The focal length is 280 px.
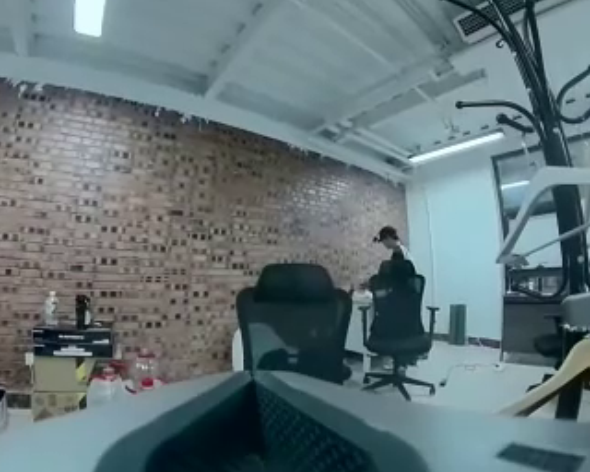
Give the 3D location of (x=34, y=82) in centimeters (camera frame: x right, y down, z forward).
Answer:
(-265.8, -162.8, 194.1)

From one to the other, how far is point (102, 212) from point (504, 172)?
264.31 inches

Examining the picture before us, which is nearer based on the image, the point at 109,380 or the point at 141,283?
the point at 109,380

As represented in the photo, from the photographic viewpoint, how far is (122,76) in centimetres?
258.4

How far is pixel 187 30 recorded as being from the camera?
2.407 m

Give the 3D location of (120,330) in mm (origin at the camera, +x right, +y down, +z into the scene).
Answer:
(-1704, 970, 2392)

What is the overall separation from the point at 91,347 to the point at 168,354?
107.2cm

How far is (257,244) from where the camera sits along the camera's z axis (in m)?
3.571

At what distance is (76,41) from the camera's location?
216.5cm

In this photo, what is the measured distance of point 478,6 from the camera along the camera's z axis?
6.095 ft

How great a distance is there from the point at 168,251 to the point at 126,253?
45.2cm

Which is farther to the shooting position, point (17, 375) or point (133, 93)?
point (133, 93)

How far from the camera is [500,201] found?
5.021 metres

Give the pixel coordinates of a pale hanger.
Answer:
[576, 201]

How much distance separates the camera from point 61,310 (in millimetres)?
2038

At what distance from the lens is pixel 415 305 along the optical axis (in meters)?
3.384

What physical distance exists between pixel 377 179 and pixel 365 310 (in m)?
3.243
